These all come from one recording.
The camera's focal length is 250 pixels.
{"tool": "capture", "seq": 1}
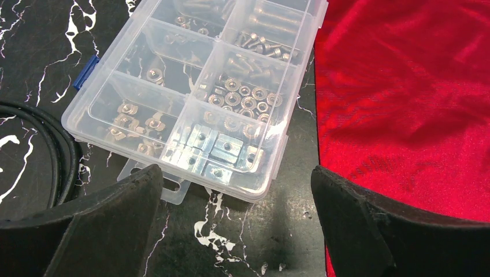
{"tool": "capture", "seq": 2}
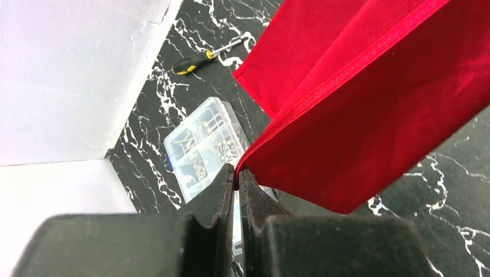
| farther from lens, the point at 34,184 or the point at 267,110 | The point at 34,184. |
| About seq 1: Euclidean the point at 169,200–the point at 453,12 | 34.5 cm. |
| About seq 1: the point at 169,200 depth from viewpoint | 17.8 cm. |
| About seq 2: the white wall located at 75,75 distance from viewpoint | 46.6 cm. |
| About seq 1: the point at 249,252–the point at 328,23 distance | 22.4 cm. |
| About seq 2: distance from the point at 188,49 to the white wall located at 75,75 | 22.0 cm. |
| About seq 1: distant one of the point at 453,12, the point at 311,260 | The point at 453,12. |
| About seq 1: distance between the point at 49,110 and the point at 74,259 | 17.3 cm. |
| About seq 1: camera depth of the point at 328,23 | 24.8 cm. |
